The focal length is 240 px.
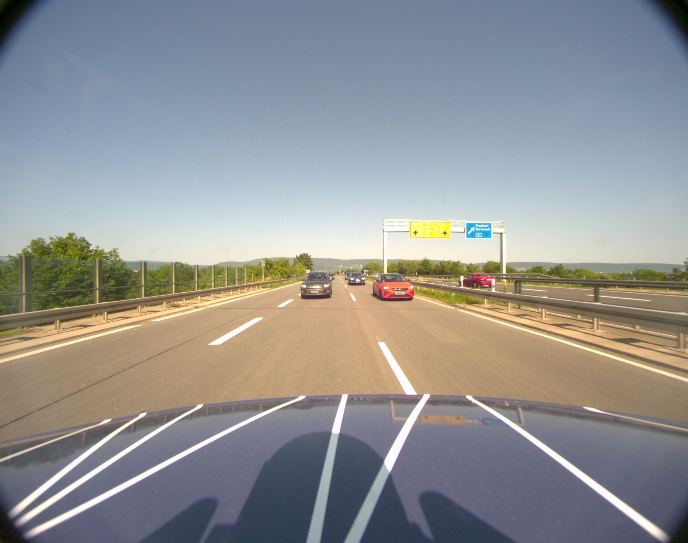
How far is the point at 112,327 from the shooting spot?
25.4ft

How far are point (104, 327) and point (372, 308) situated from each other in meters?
9.44

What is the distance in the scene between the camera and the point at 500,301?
313 inches

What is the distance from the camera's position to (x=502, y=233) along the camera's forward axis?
31.1m

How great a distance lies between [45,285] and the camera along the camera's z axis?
21.9m

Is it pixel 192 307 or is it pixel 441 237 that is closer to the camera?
pixel 192 307

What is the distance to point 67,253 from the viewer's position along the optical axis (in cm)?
2541

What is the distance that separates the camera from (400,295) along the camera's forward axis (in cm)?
1418

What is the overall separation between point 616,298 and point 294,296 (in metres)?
19.3

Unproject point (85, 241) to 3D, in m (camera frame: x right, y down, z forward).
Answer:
(-27.67, -3.52, 25.77)

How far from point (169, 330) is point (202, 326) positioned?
0.88 metres

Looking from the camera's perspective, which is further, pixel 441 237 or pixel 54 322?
pixel 441 237

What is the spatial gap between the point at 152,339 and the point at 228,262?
2693cm

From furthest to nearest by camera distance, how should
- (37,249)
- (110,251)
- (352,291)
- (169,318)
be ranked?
(110,251)
(37,249)
(352,291)
(169,318)

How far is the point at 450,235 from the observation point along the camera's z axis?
30196mm

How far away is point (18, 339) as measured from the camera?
6143 millimetres

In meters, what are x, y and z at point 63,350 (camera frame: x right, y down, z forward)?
(-6.56, 1.78, 5.62)

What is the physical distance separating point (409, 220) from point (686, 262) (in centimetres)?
2230

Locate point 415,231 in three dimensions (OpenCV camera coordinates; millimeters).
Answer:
(8647, -5337, 29939)

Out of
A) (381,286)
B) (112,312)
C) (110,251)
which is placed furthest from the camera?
(110,251)

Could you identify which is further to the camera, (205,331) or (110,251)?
(110,251)

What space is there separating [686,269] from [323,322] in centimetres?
2930

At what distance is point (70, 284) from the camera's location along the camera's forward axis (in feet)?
73.3
